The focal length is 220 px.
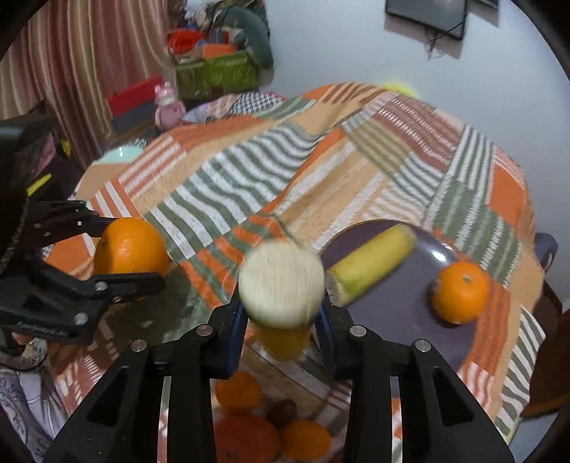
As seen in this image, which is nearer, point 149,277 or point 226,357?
point 226,357

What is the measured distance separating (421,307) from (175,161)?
365 millimetres

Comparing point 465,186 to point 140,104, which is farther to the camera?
point 140,104

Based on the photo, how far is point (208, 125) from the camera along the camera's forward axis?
0.347 metres

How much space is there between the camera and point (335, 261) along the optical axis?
0.686 ft

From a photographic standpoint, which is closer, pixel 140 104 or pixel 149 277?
pixel 149 277

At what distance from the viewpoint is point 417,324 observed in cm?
17.0

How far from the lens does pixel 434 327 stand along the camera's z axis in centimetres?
16.5

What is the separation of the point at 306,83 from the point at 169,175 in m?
1.307

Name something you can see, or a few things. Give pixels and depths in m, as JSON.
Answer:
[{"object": "green box", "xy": [217, 76], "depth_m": 1.053}]

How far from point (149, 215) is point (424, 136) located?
0.500m

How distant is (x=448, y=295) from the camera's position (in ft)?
0.498

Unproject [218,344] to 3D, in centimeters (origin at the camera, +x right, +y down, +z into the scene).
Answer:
(-2.2, 4.0, 7.2)

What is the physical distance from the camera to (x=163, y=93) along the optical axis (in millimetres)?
643

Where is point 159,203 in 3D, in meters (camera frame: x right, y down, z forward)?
(-0.169, -0.047, 0.276)

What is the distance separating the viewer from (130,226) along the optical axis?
0.435 feet

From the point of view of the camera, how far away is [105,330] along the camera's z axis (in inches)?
5.91

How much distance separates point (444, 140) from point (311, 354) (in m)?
0.476
